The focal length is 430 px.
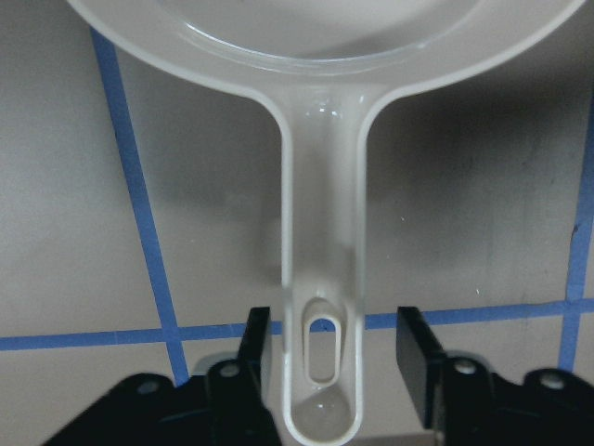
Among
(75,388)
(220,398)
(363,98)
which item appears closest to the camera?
(220,398)

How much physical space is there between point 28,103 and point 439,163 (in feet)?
0.684

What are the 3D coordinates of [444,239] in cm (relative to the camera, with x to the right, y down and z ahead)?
(7.6, 1.0, 23.7)

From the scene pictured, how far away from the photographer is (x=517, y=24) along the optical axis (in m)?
0.173

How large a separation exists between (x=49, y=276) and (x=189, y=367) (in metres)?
0.097

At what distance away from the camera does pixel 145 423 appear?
94 mm

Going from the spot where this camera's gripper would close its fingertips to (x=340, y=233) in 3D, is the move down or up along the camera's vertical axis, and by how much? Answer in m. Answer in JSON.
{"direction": "up", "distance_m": 0.034}

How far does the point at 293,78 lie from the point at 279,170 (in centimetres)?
6.6

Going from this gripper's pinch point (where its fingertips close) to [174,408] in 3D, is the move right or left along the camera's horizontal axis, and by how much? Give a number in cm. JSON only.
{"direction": "left", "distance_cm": 4.2}

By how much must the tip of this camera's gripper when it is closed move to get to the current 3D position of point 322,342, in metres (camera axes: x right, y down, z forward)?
(-0.001, 0.033, 0.099)

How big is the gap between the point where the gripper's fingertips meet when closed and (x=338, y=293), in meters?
0.014

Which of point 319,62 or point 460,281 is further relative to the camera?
point 460,281

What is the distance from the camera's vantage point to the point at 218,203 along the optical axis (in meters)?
0.231

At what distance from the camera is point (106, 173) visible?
0.226 metres

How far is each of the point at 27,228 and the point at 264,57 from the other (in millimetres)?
160

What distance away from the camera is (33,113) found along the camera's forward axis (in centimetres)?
21.6

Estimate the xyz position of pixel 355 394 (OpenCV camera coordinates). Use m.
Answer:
(0.020, 0.065, 0.165)

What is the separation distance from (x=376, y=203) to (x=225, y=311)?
0.107m

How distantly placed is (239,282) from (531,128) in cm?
17.3

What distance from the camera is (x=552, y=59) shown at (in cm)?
20.5

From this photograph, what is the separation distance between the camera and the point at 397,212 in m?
0.232

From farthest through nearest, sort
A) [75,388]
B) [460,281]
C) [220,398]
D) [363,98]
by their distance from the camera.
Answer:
[75,388] → [460,281] → [363,98] → [220,398]

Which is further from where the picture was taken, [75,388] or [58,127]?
[75,388]

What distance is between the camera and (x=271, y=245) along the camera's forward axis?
0.784 ft

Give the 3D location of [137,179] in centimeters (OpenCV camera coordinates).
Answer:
(-8.7, -2.2, 22.7)

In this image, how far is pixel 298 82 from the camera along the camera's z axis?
15.9 cm

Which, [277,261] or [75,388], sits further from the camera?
[75,388]
